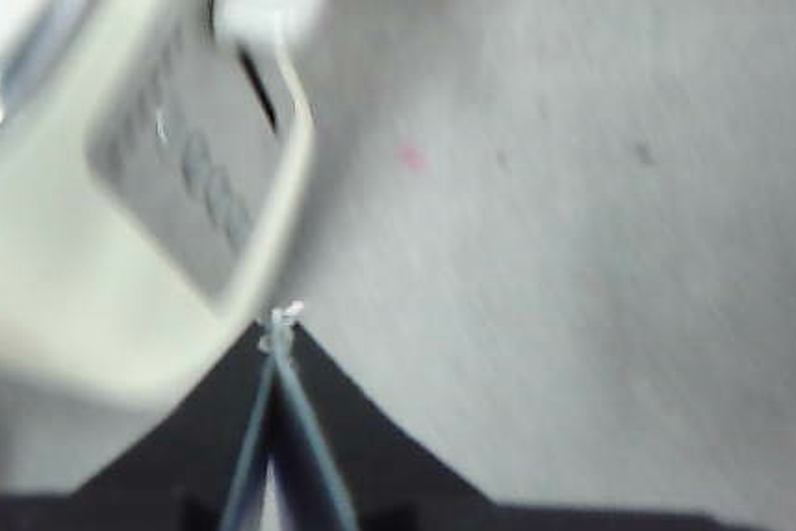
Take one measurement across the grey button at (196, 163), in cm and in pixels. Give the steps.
Physical size: about 2.1 cm
Opposite edges: (196, 130), (196, 195)
Apparent size = 195 - 130 = 65 px
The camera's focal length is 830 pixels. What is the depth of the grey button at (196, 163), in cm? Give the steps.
Depth = focal length * physical size / apparent size = 830 * 2.1 / 65 = 26.8 cm
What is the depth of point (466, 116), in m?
0.356
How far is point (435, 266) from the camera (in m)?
0.328
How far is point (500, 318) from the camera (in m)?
0.312
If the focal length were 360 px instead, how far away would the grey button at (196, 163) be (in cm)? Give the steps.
Depth = focal length * physical size / apparent size = 360 * 2.1 / 65 = 11.6 cm
